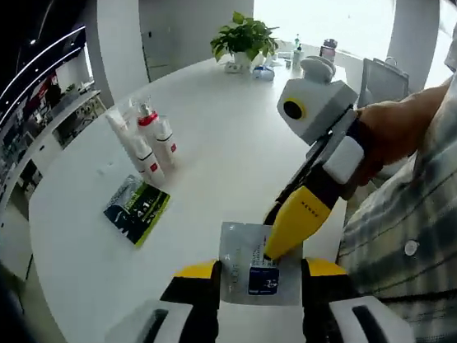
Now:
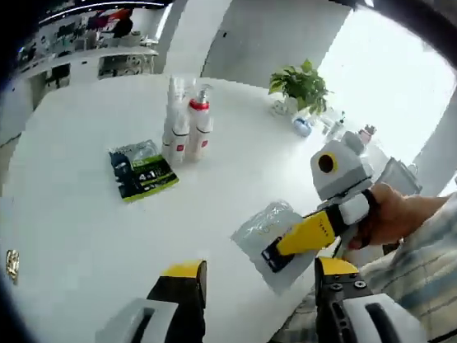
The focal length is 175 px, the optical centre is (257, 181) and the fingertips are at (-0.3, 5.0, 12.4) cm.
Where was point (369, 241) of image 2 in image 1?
[383, 163]
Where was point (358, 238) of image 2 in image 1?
[369, 167]
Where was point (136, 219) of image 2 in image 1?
[151, 257]
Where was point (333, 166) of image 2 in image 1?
[301, 112]
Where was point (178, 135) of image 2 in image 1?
[144, 159]
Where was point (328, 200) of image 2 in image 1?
[314, 146]
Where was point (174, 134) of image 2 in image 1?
[141, 160]
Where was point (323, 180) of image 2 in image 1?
[298, 127]
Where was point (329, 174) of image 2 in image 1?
[301, 120]
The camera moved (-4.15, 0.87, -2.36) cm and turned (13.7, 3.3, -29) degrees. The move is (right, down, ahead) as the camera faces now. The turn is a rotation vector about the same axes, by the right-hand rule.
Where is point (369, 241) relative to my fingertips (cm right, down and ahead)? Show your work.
In image 1: (383, 163)
Lens distortion: too large to triangulate
Estimated depth ≈ 19.2 cm
Right of the camera ≈ 15.3 cm
Down from the camera ≈ 8.2 cm
From the fingertips = (right, down, depth) − fingertips = (15.3, 8.2, 19.2) − (-0.3, 5.0, 12.4) = (15.6, 3.2, 6.8) cm
Would closing now pinch that exact spot? no
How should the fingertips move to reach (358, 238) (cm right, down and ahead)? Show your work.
In image 1: (369, 167)
Lens distortion: too large to triangulate
Estimated depth ≈ 18.5 cm
Right of the camera ≈ 12.8 cm
Down from the camera ≈ 7.2 cm
From the fingertips = (right, down, depth) − fingertips = (12.8, 7.2, 18.5) − (-0.3, 5.0, 12.4) = (13.1, 2.2, 6.1) cm
Would closing now pinch that exact spot? no
